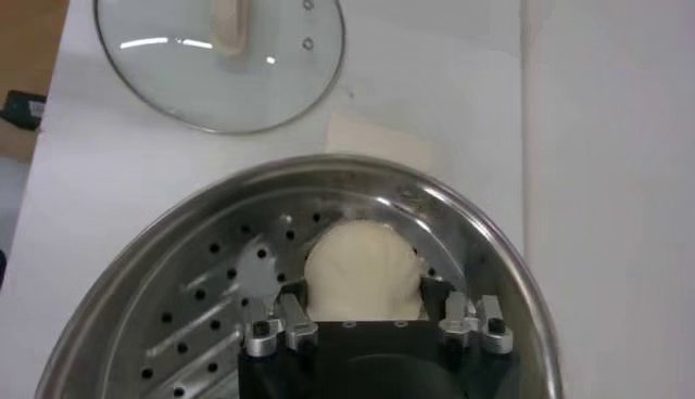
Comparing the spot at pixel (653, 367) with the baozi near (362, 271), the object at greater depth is the spot at pixel (653, 367).
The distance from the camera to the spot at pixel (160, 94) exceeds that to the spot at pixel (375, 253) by 18 centimeters.
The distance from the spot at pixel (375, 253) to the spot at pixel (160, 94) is 33 centimeters.
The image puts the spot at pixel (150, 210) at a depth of 39 centimeters.
